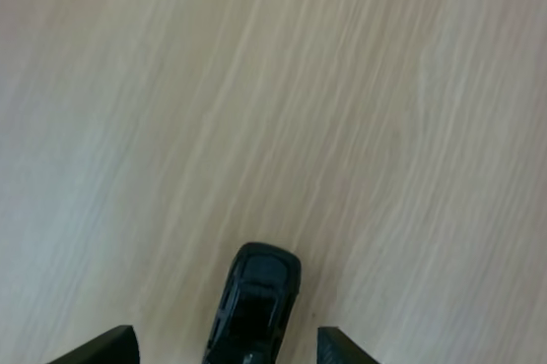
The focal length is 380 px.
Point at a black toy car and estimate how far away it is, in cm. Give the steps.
Pixel: (250, 327)
Edge pixels: (215, 318), (282, 339)
Apparent size = sqrt((282 - 215)**2 + (339 - 318)**2) = 70 px
Actual size ~ 2.7 cm
Depth = focal length * actual size / apparent size = 380 * 2.7 / 70 = 14.7 cm
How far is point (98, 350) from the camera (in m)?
0.098
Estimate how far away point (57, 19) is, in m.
0.167
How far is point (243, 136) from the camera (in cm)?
16.6
